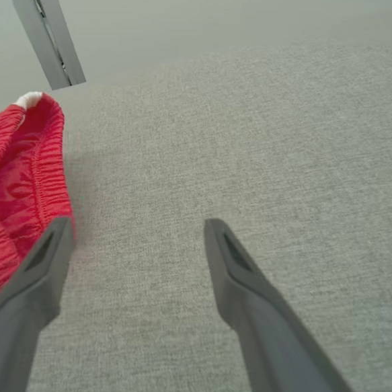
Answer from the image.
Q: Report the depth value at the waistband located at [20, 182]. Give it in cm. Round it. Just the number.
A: 16
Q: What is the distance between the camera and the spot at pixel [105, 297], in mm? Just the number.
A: 152
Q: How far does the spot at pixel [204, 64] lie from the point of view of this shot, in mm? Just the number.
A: 335
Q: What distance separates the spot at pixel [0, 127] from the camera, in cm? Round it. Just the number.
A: 16
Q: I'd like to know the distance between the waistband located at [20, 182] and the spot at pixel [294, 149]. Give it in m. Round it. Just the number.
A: 0.16
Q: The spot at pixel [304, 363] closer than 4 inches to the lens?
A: yes
